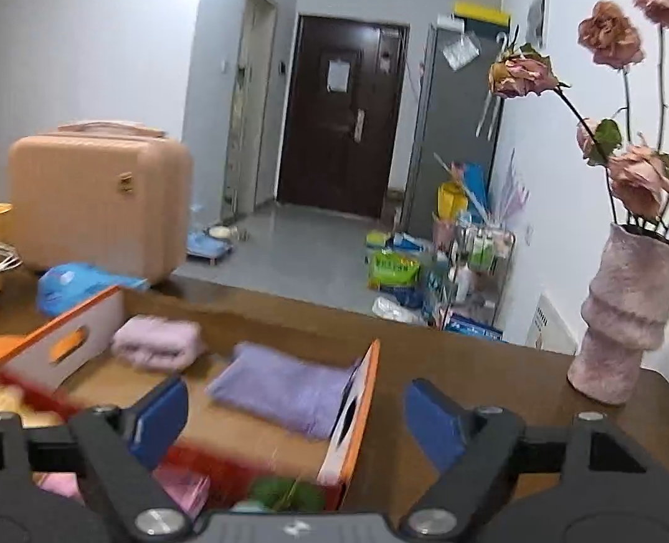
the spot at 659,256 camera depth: 19 inches
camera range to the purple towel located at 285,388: 18 inches
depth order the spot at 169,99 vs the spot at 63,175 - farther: The spot at 169,99
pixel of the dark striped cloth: Dark striped cloth not visible
